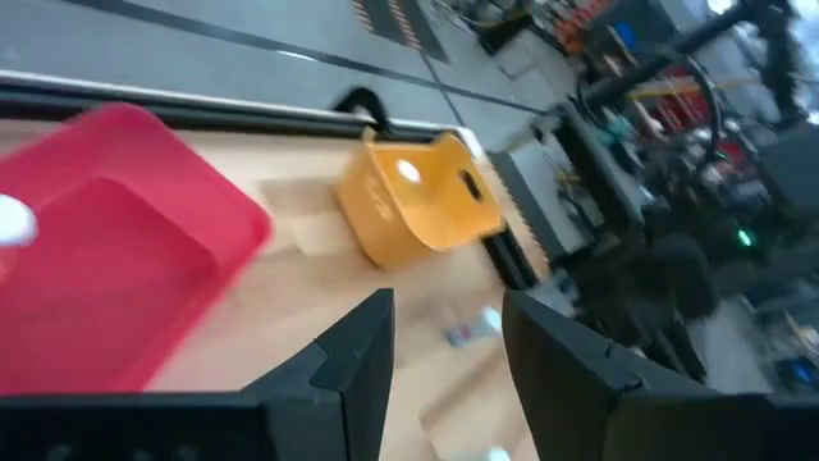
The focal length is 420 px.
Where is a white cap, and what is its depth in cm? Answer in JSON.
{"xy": [18, 222], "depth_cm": 19.4}
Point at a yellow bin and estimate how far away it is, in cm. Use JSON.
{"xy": [419, 205], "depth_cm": 55.4}
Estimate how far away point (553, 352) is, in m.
0.076
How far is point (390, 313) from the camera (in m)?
0.093
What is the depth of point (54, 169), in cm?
24.2
